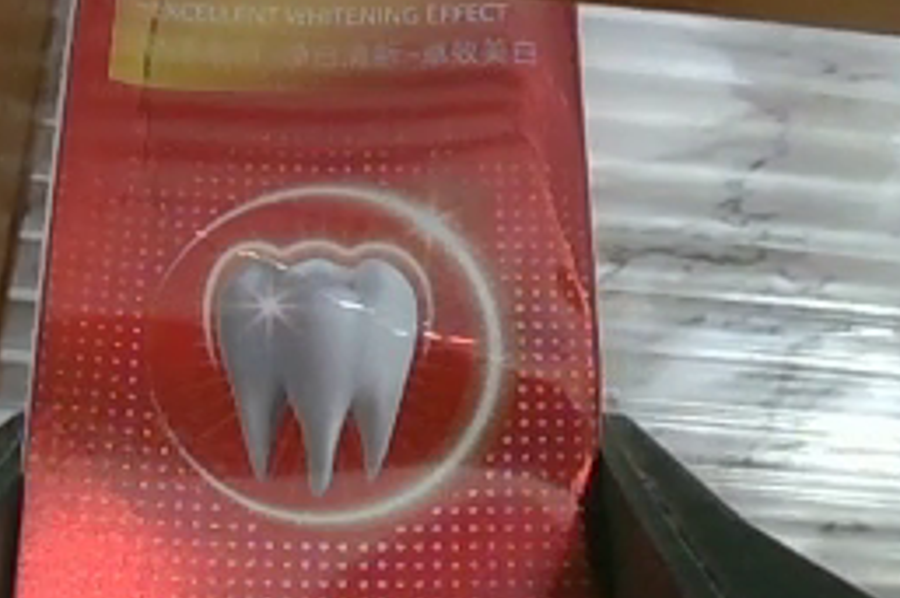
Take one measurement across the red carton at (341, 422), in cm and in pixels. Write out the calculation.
Physical size ≈ 5.2 cm
Endpoints: (34, 416), (594, 427)
Size in pixels = sqrt((594 - 34)^2 + (427 - 416)^2) = 560 px
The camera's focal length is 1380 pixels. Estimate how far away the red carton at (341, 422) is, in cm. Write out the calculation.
Distance = focal length * physical size / size in pixels = 1380 * 5.2 / 560 = 12.8 cm
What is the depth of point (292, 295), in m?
0.133
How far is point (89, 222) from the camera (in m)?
0.134
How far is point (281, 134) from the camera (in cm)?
14.0
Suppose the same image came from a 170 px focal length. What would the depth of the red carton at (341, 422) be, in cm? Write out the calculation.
Distance = focal length * physical size / size in pixels = 170 * 5.2 / 560 = 1.6 cm
